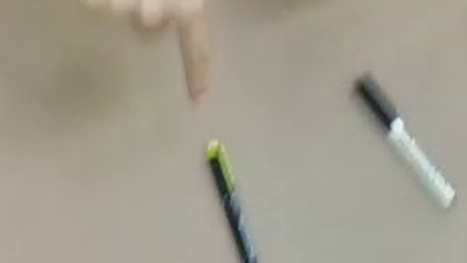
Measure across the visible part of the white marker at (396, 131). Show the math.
Physical size ≈ 13.6 cm
Edges: (360, 80), (449, 205)
Size in pixels = sqrt((449 - 360)^2 + (205 - 80)^2) = 153 px
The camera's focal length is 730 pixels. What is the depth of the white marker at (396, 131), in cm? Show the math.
Distance = focal length * physical size / size in pixels = 730 * 13.6 / 153 = 64.9 cm
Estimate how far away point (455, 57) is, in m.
0.664
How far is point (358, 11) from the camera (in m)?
0.666
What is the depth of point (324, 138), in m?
0.618
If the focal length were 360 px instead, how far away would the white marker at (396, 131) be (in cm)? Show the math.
Distance = focal length * physical size / size in pixels = 360 * 13.6 / 153 = 32.0 cm
